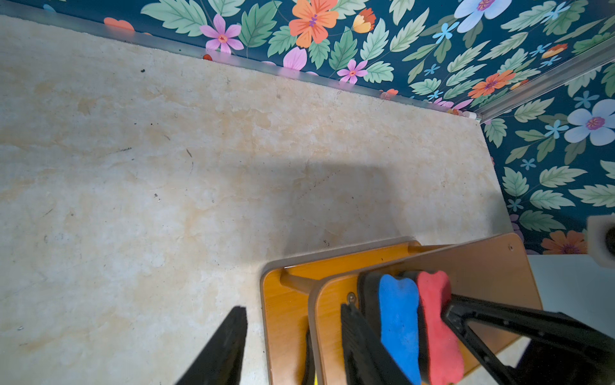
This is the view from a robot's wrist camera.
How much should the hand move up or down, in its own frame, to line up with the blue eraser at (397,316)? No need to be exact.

down 5 cm

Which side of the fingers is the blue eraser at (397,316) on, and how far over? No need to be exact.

right 7 cm

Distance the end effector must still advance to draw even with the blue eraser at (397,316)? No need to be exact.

3 cm

